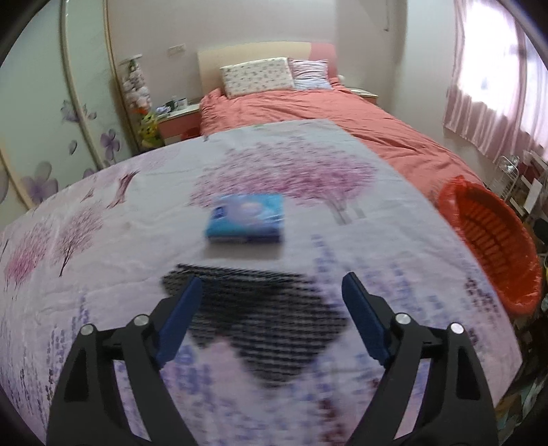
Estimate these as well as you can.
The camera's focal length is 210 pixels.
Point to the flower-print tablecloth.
(103,240)
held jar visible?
no
